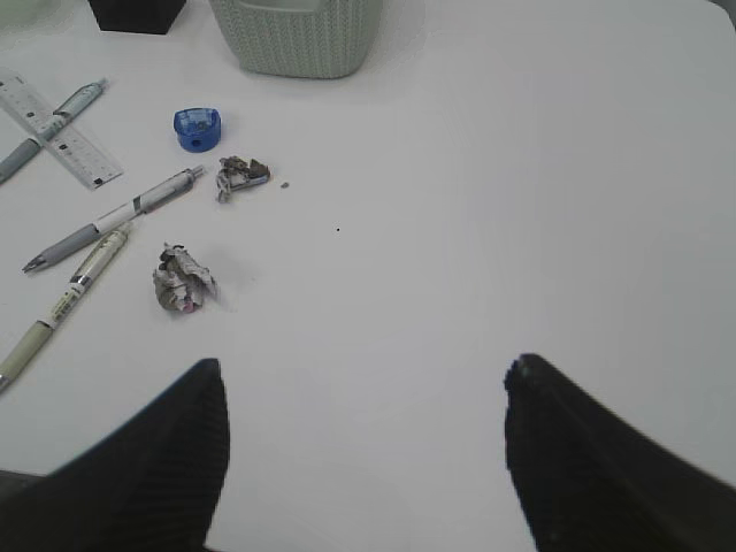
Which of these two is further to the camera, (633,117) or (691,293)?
(633,117)

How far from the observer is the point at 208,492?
0.343 feet

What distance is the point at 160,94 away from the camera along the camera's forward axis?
1.720 ft

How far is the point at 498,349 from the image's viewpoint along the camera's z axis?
36.5 cm

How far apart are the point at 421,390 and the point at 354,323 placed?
6.3cm

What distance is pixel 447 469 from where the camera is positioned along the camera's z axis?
0.32m

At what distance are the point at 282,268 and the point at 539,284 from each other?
183 mm

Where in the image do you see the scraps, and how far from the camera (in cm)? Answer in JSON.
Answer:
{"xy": [185, 280], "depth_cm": 37.7}

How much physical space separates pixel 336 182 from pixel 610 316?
22.7 cm

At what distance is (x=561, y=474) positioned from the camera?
9.2cm

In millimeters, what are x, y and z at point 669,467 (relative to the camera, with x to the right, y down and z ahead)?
(40, 29, 76)

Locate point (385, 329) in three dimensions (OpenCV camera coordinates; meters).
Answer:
(0.010, 0.050, 0.375)

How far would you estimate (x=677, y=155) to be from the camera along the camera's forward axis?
0.47 m

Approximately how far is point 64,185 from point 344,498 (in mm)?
332

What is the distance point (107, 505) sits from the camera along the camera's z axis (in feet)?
0.23

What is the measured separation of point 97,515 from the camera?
67 mm

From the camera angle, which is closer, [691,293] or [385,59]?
[691,293]

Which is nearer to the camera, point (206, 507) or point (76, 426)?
point (206, 507)
